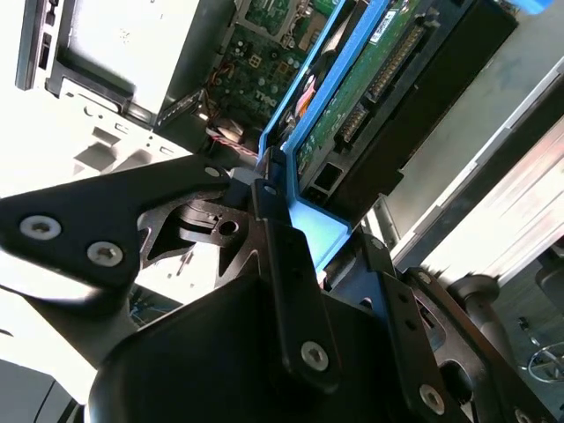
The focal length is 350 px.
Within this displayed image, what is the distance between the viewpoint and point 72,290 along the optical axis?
63 millimetres

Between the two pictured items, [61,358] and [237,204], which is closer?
[61,358]

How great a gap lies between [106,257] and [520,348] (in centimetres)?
213.2

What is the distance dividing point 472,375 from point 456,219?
21.9 centimetres

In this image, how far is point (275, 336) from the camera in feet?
0.224

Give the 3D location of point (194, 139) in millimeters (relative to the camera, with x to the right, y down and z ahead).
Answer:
(-77, -63, 312)

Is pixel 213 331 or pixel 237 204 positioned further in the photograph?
pixel 237 204

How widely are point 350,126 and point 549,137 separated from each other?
0.434 m

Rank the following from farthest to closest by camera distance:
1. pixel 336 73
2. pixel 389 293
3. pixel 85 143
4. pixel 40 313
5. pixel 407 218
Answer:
pixel 85 143, pixel 407 218, pixel 336 73, pixel 389 293, pixel 40 313

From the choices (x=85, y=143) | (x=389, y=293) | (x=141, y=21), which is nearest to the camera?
(x=389, y=293)

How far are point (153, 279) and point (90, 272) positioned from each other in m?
0.554

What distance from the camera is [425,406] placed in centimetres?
7.0

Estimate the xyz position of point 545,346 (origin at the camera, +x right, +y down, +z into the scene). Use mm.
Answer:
(1216, 632, 1588)

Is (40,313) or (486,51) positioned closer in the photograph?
(40,313)

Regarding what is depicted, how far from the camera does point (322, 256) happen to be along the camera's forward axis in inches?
5.42

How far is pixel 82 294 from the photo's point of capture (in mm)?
64

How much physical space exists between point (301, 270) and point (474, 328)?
0.063 m

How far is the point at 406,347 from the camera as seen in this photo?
3.20 inches

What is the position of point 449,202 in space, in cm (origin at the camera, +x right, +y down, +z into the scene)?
(13.9, -0.6, 28.4)

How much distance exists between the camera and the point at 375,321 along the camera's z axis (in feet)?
0.305

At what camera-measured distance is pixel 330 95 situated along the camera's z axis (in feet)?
0.487

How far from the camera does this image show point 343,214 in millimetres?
135

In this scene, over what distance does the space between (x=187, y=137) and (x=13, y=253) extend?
0.856ft
